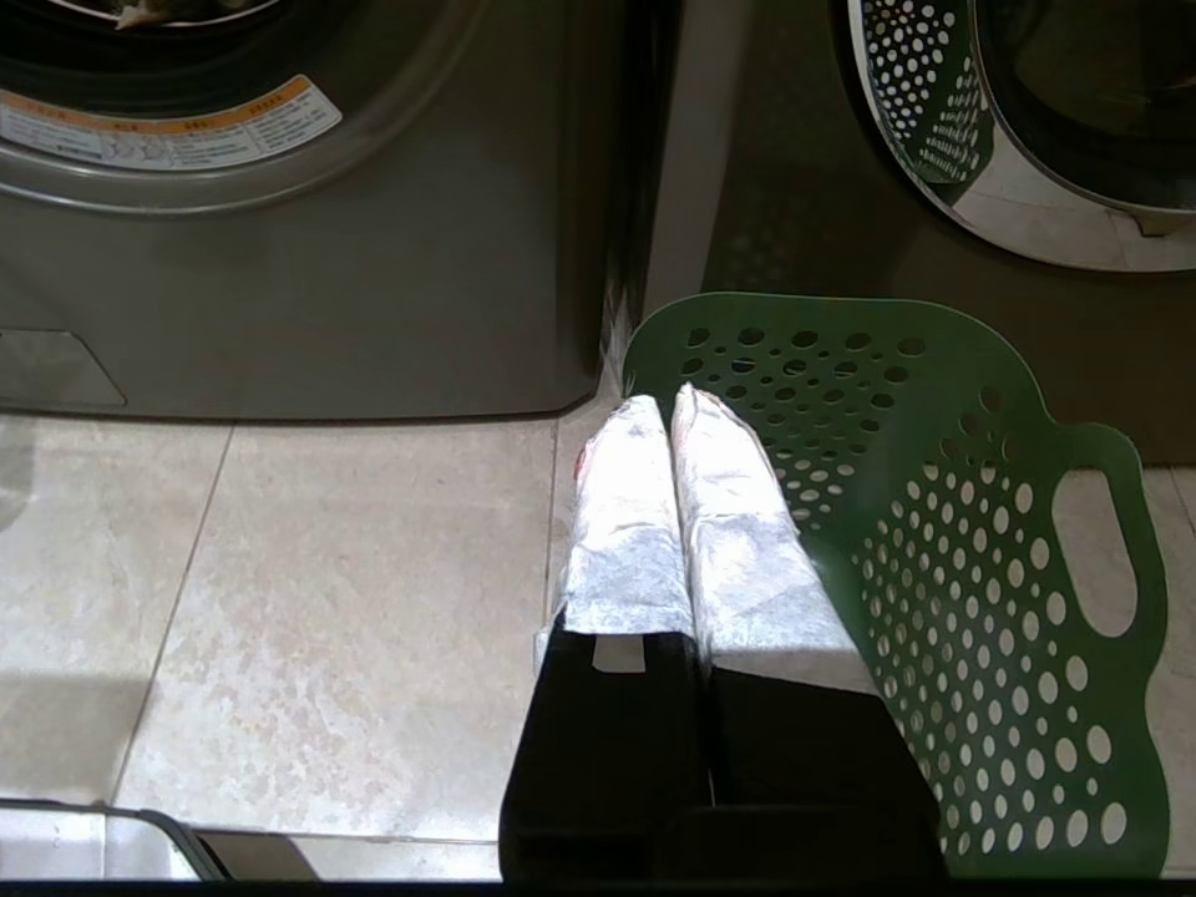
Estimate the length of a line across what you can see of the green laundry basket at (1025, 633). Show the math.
Physical size ≈ 36.6 cm
Opposite edges: (802, 296), (1166, 845)
Apparent size = √((1166 - 802)² + (845 - 296)²) = 659 px
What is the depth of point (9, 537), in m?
0.743
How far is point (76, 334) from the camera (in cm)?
69.7
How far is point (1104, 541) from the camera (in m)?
0.812
